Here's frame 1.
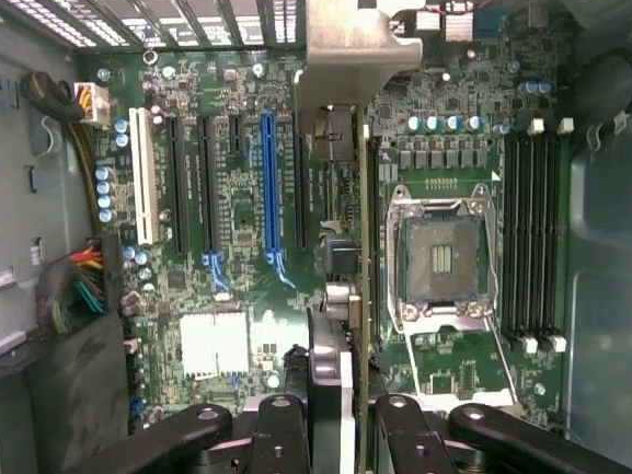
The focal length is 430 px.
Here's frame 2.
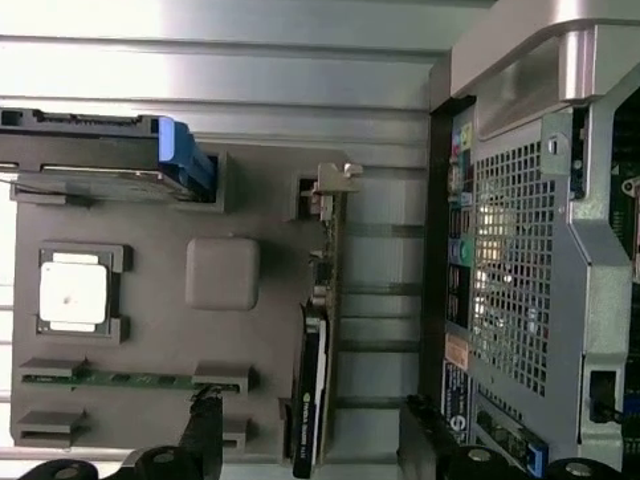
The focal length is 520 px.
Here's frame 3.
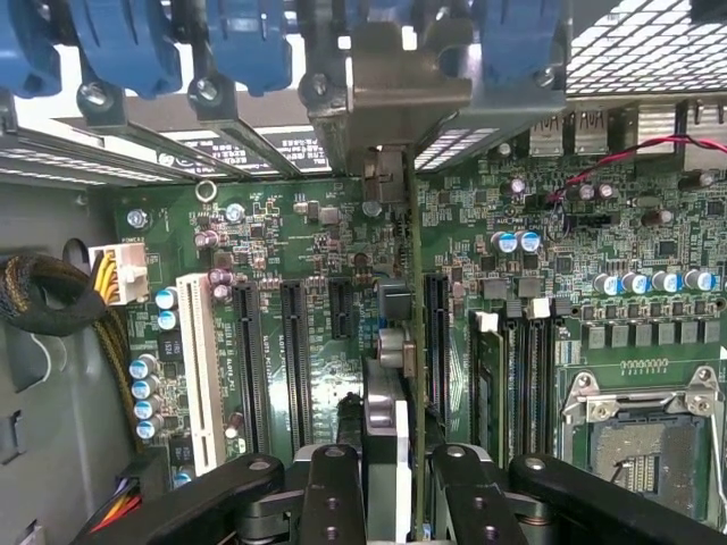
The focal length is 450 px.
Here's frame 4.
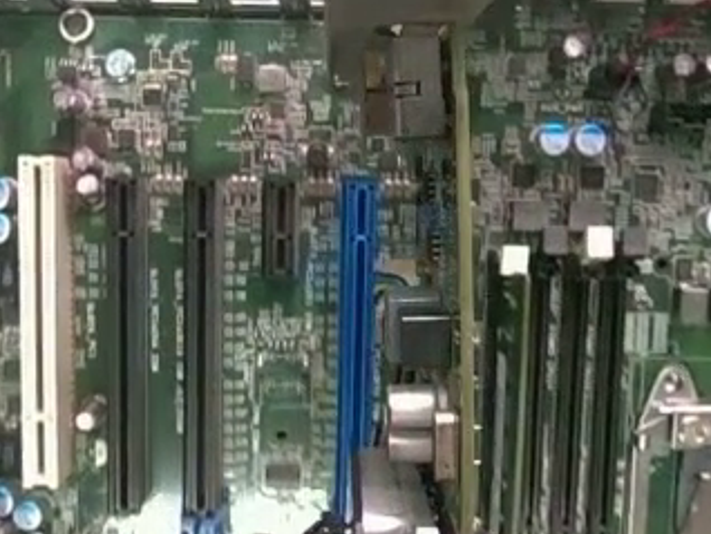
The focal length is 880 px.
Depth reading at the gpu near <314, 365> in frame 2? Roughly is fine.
28 cm
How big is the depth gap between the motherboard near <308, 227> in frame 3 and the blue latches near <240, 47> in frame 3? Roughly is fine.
12 cm
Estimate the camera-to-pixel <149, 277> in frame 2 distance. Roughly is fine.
34 cm
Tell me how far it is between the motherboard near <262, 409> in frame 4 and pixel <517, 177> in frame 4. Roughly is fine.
9 cm
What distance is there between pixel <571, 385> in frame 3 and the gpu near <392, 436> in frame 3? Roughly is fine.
12 cm
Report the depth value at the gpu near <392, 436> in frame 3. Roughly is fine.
12 cm
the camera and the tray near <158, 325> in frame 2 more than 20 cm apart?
Yes
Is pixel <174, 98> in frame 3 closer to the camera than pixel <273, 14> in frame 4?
Yes
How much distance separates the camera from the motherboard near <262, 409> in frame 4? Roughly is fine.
24 cm
